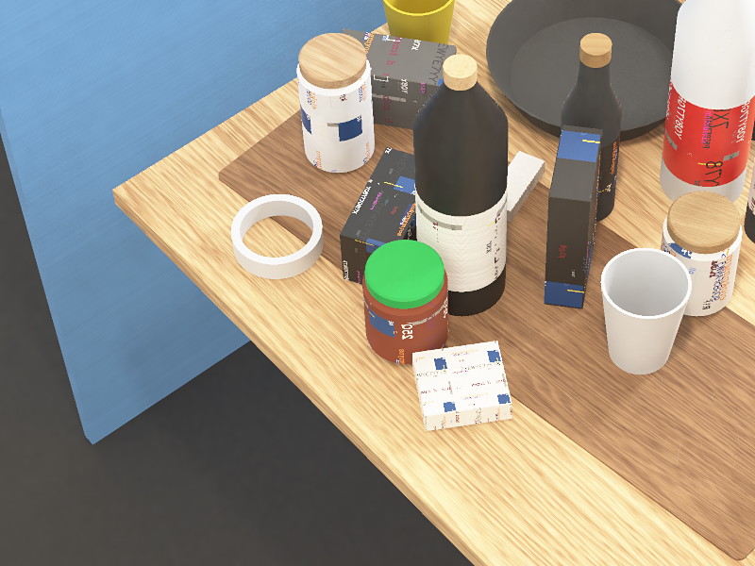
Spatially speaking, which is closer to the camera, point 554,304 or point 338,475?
point 554,304

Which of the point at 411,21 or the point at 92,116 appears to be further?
the point at 92,116

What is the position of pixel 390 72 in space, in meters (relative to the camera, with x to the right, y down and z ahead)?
(0.013, -0.222, 2.088)

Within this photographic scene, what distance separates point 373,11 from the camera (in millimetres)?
2601

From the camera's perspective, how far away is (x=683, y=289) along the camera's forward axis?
6.160 ft

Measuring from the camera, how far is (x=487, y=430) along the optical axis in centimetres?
189.9

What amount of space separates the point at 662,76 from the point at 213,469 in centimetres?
93.5

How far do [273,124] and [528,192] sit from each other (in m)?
0.295

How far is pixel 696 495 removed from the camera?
1841 mm

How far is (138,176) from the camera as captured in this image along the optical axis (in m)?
2.117

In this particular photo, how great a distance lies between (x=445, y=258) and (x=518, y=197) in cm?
17.1

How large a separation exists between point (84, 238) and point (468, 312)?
0.698m

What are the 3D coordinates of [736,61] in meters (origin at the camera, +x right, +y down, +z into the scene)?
(0.341, -0.210, 1.883)

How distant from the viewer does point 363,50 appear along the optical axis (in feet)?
6.611

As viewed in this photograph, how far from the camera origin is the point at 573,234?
6.204 feet

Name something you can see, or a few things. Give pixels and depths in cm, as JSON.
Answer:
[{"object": "jar", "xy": [336, 102], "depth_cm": 201.2}, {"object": "box", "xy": [572, 216], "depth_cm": 187.1}]

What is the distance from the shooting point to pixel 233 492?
273.5cm

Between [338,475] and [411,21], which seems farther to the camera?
[338,475]
